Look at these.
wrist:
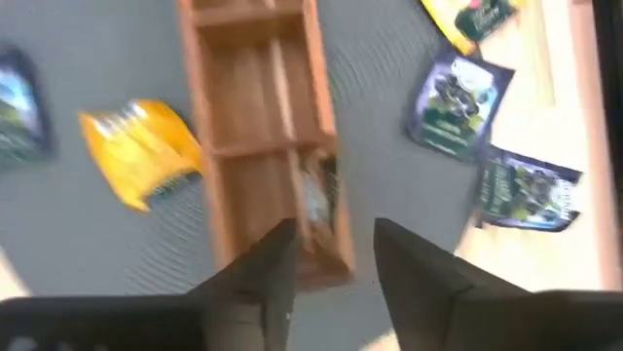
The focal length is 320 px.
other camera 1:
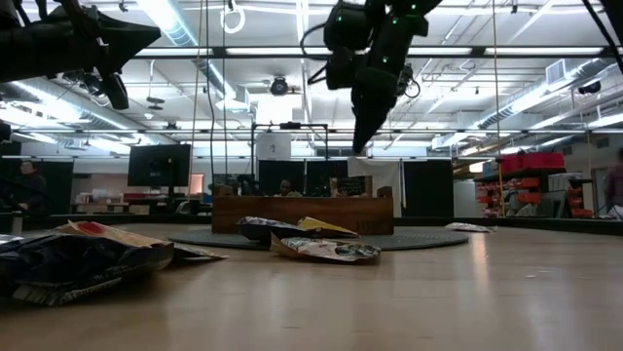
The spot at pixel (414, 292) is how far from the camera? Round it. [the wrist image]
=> Estimated at 0.08 meters.
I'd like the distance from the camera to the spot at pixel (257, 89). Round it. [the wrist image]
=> I'd say 0.22 meters.
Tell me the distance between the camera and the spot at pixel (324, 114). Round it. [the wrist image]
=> Somewhere near 0.18 meters.
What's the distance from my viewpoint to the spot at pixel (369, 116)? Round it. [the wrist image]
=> Maybe 0.23 meters.
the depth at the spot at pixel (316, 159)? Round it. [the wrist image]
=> It's 0.18 meters away.
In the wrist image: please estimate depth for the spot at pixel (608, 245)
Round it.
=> Roughly 0.25 meters.
